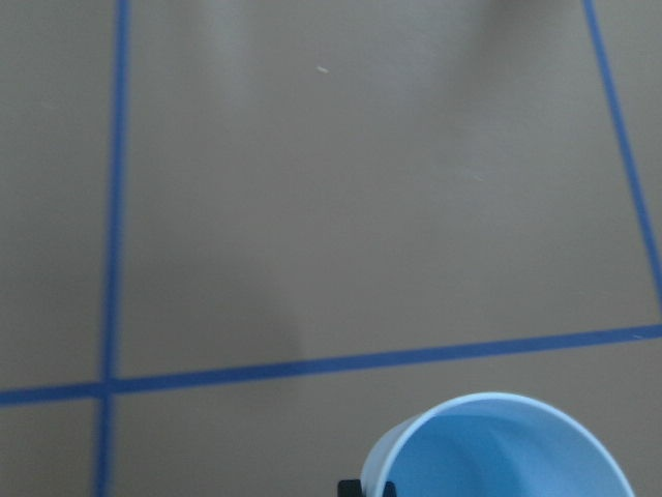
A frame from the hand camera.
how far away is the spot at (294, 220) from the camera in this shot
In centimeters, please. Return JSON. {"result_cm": 35}
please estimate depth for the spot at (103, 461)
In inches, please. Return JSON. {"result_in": 12}
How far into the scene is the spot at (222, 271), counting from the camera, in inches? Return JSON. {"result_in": 13}
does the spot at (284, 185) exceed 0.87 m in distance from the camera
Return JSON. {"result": false}
